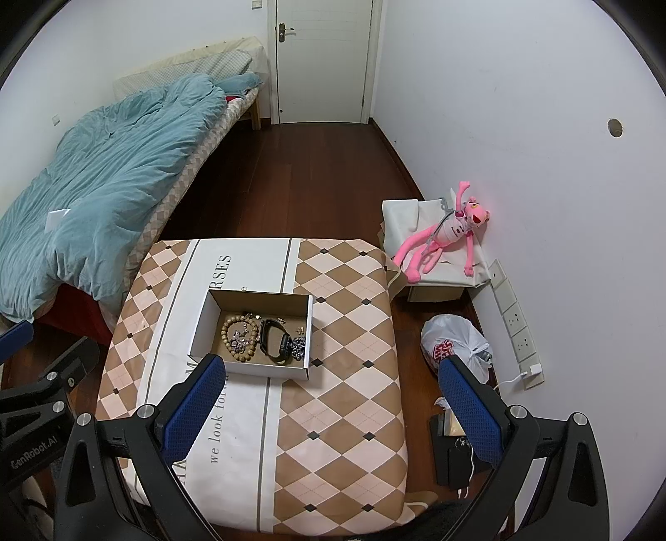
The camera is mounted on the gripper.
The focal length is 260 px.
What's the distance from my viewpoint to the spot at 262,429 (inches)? 13.2 in.
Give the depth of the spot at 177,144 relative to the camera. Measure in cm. 69.8 cm.
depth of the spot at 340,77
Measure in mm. 1739 mm.
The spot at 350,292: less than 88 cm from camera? Yes.
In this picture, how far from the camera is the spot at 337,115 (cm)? 208.7 cm.
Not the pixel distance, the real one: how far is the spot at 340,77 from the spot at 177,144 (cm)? 180.5 cm.
